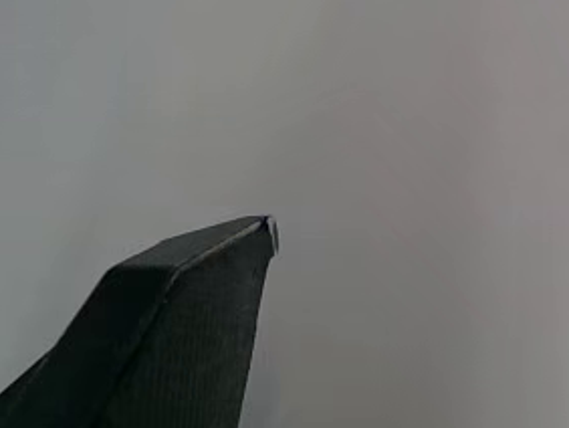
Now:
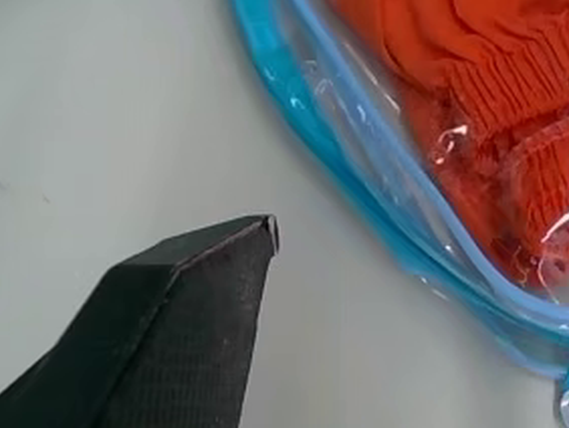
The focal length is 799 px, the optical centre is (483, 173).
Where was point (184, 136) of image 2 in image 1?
[78, 131]
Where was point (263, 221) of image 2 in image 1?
on the gripper
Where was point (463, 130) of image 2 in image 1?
moved
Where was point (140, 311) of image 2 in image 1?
on the gripper
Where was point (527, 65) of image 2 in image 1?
moved
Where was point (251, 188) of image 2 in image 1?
[137, 186]
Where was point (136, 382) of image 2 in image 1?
on the gripper
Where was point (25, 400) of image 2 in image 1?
on the gripper
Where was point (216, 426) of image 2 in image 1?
on the gripper
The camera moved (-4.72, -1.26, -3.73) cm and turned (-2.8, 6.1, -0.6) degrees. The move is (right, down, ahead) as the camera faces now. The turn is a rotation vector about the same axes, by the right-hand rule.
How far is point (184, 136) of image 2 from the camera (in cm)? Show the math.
In image 1: (78, 131)
Lens distortion: small
Corrected for the turn = (78, 131) rotated by (2.8, -6.1, 0.6) degrees = (-37, 83)
Disparity in x = -37 - 184 = -221 px
Pixels from centre = -37 - 483 = -520 px
Depth = (focal length * move right - pixels from centre * move ahead) / disparity = (799 * (-4.72) - (-520) * (-3.73)) / (-221) = (-3771.28 - 1939.6) / (-221) = -5710.88 / (-221) = 25.8 cm
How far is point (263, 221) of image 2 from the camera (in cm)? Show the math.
In image 1: it moves with the camera, so can't triangulate
Depth ≈ 10.1 cm
